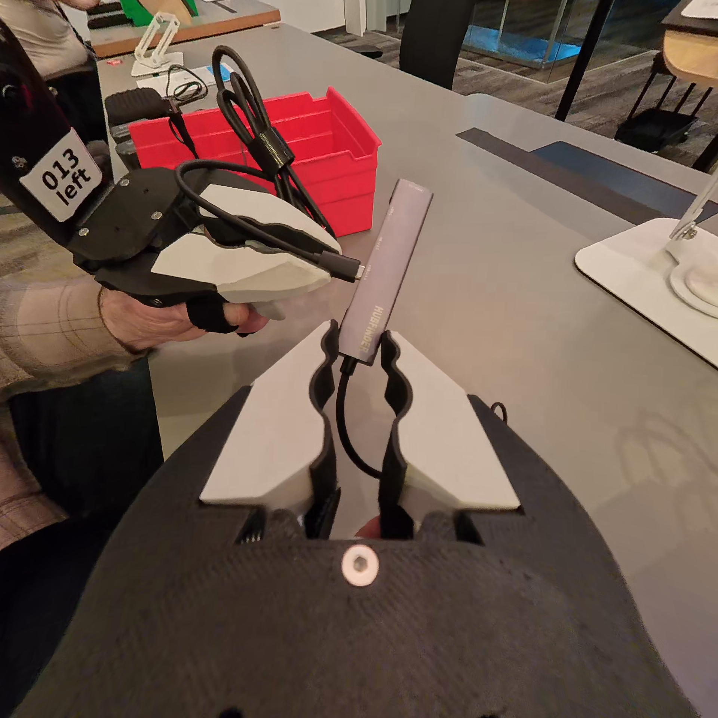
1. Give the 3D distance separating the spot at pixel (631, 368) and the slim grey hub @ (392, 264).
Roughly 0.253 m
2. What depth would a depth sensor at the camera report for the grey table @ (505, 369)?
Roughly 0.272 m
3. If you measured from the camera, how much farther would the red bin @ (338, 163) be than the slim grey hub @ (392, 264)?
Roughly 0.161 m
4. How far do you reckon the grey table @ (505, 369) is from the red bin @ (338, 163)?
Roughly 0.268 m
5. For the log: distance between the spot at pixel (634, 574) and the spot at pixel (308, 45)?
Roughly 1.510 m
